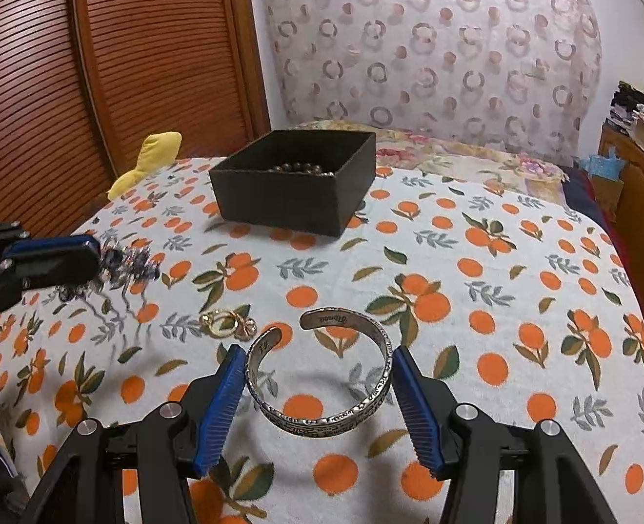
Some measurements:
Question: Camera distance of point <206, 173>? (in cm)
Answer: That's 41.5 centimetres.

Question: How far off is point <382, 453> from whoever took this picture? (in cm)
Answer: That's 12.1 centimetres.

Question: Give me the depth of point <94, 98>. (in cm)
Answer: I'd estimate 59.7 centimetres.

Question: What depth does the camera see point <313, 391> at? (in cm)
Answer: 15.2 centimetres, roughly.

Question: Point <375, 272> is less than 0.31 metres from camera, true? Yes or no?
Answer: yes

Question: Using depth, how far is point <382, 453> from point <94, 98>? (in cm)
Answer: I'd say 102.5 centimetres.

